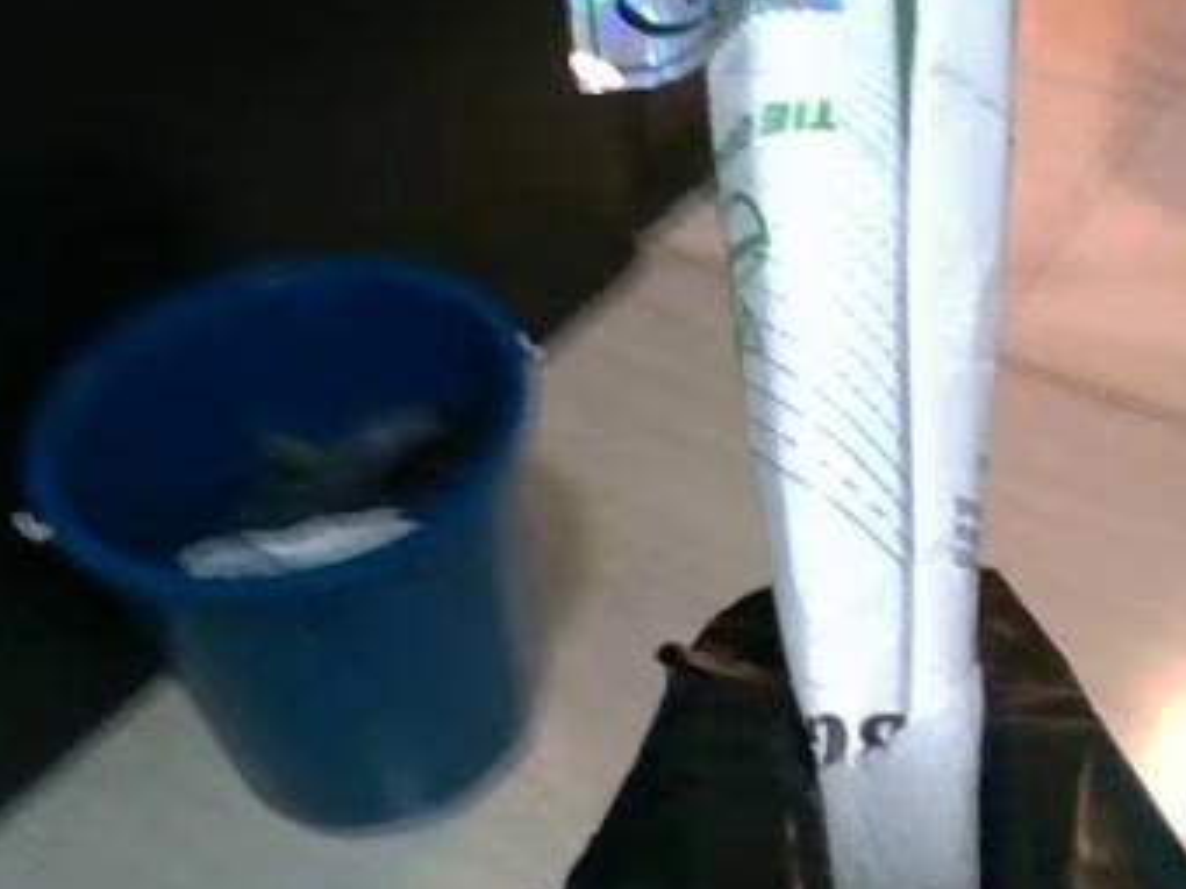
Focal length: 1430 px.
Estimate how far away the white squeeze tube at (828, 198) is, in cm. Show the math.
True size: about 1.1 cm
Edge pixels: (718, 208), (899, 193)
Size in the image = sqrt((899 - 718)^2 + (208 - 193)^2) = 182 px
Distance from the camera = focal length * true size / size in the image = 1430 * 1.1 / 182 = 8.6 cm
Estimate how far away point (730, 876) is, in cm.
6.9
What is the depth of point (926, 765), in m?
0.080
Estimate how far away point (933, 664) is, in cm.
8.1
